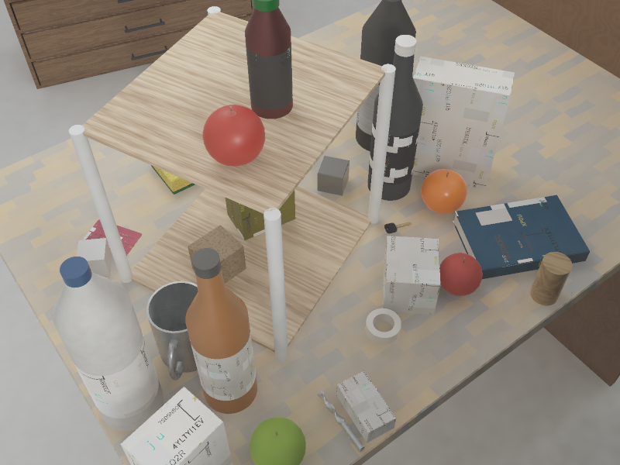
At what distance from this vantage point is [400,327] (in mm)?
1045

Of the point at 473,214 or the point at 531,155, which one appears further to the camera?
the point at 531,155

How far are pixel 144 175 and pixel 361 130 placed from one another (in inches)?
15.75

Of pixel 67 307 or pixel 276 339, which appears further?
pixel 276 339

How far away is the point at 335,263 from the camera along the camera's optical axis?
1.137 meters

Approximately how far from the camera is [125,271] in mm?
1101

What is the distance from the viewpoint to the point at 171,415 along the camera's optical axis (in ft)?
2.611

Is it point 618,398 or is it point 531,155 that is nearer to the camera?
point 531,155

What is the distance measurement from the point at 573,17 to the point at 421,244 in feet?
2.356

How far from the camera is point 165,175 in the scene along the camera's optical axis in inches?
48.39

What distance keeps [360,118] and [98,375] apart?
2.184ft

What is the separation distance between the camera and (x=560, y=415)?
188.6 centimetres

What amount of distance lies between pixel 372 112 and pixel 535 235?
34.6 centimetres

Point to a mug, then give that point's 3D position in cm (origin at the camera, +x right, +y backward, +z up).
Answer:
(172, 318), at (-20.3, -104.6, -12.6)

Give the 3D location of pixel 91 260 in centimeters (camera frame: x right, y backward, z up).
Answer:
(-33.7, -109.7, -4.4)

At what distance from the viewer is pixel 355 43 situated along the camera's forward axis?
60.09 inches

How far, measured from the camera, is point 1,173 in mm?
1279

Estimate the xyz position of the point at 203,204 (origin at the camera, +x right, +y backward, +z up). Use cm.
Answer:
(-18.3, -122.1, 4.9)
